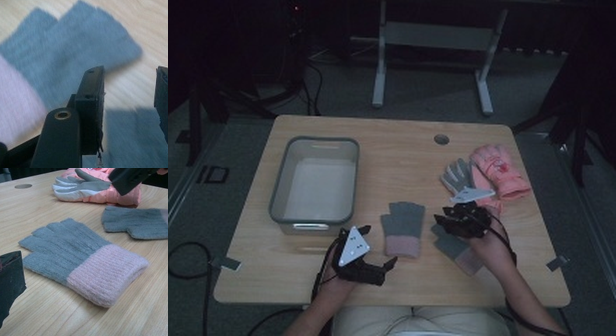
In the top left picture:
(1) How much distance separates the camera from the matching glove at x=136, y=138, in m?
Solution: 0.151 meters
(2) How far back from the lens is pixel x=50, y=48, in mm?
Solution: 190 millimeters
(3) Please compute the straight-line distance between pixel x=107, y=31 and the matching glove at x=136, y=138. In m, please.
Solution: 0.103 meters
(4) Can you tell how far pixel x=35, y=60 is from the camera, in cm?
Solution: 18.4 centimeters
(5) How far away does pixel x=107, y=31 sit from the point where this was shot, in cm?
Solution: 19.2 centimeters
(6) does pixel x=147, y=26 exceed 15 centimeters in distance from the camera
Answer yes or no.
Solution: Yes
